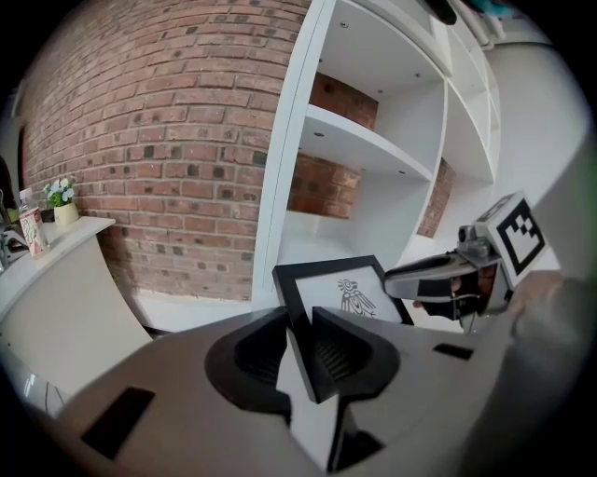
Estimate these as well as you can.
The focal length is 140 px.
Camera distance of the drawing at (354, 299)? Round it. Answer: Estimated at 13 cm.
quick check: the spot at (349, 170) or the spot at (213, 159) closer to cam? Answer: I'd say the spot at (213, 159).
How far away from the viewer does the spot at (169, 242) sit? Round it. Answer: Looks like 42 cm.
Estimate the camera's range to the spot at (324, 319). Round it. Answer: Approximately 9 cm.
Can you measure the drawing at (354, 299) to the spot at (169, 242)? Round it. Answer: Close to 62 cm.
